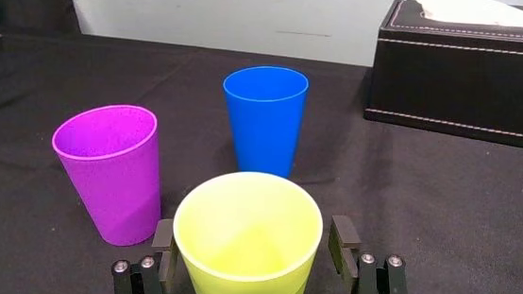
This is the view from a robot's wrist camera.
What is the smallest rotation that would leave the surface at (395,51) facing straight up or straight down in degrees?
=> 88 deg
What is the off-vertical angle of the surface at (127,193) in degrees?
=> 8 deg
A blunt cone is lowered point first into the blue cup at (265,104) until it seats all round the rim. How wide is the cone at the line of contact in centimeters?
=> 6.0 centimeters
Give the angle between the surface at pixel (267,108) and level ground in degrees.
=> 86 deg
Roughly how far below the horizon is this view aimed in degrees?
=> 34 deg
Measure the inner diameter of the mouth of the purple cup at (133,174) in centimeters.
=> 5.9 centimeters
